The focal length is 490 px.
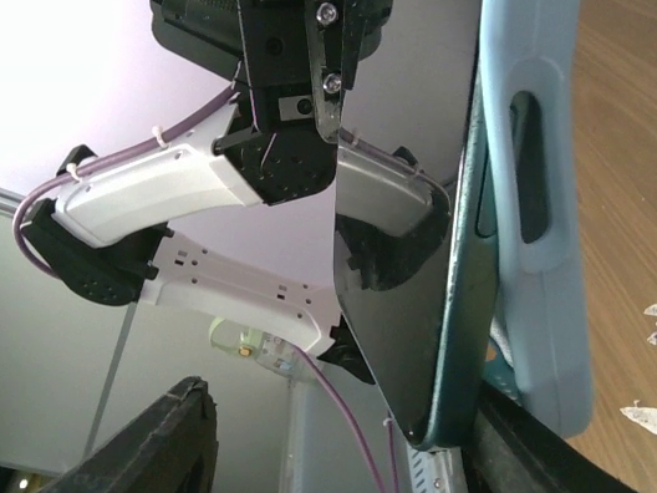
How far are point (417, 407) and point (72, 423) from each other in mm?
1395

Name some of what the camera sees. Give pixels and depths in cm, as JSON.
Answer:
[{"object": "phone", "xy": [416, 305], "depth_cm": 7.9}, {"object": "case", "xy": [548, 280], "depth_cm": 6.6}]

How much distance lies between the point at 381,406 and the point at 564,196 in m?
0.658

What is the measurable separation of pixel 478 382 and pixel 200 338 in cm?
105.1

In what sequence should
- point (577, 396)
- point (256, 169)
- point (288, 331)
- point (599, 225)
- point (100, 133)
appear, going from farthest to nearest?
point (100, 133), point (288, 331), point (599, 225), point (256, 169), point (577, 396)

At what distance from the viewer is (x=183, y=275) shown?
1.509 ft

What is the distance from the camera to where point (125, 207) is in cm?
37.3

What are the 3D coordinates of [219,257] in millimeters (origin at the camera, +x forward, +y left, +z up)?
(485, 108, -10)

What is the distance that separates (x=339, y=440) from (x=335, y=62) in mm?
729

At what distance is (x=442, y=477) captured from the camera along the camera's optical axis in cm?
49.7

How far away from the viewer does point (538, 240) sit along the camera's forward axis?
0.209 feet

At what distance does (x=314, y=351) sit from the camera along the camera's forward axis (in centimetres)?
50.8

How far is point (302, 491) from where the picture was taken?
2.761 feet

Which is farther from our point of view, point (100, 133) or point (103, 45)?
point (100, 133)

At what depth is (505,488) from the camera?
6.9 centimetres

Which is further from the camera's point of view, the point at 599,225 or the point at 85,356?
the point at 85,356

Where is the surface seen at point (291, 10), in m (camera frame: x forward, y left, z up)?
(0.163, 0.012, 0.080)

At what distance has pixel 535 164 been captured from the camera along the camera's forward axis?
6.0 cm
